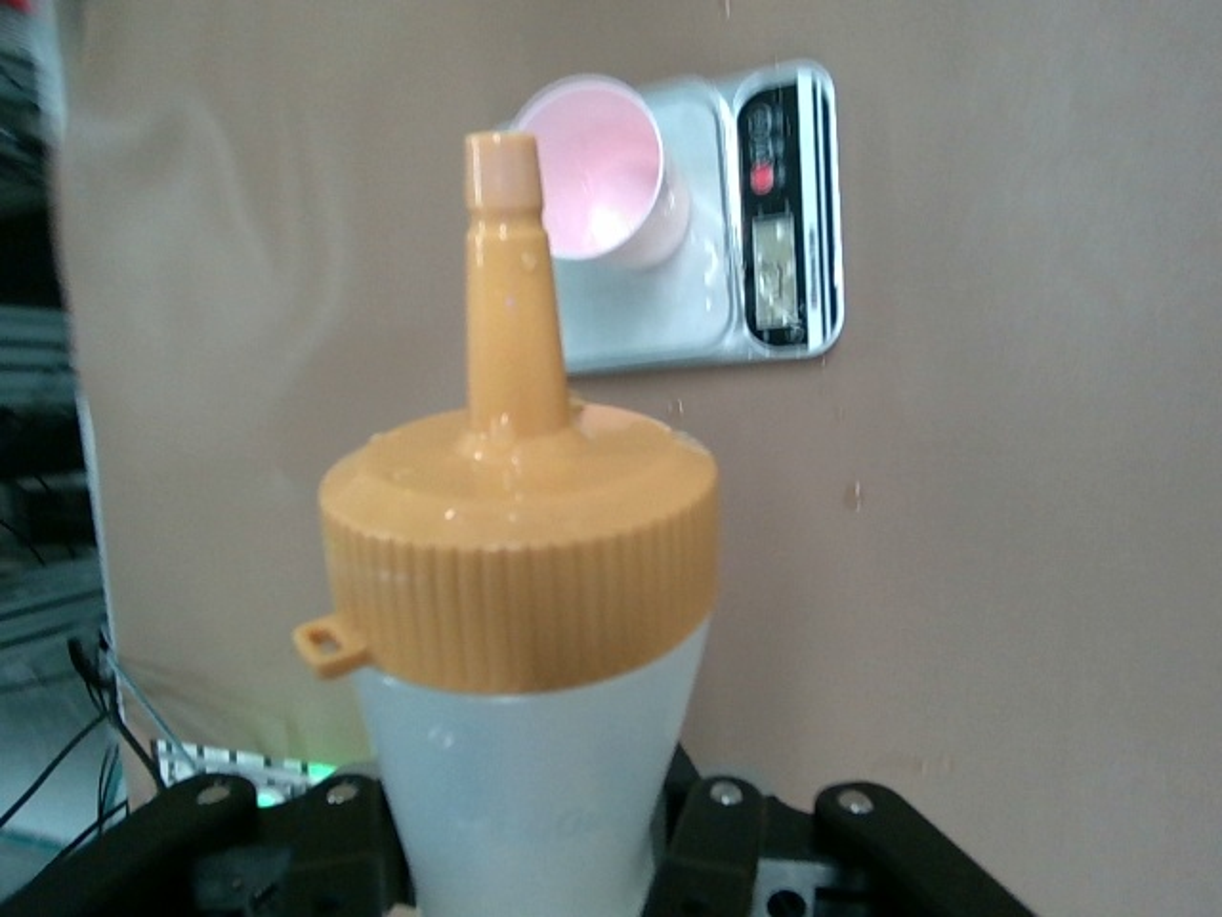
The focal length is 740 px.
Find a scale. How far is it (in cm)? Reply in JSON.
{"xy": [749, 291], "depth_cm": 39.7}
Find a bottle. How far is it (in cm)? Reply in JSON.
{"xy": [520, 539], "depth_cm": 7.3}
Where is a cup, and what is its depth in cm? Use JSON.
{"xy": [617, 201], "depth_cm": 38.6}
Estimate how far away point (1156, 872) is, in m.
0.368
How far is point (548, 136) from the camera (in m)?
0.334
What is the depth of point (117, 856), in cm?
9.3
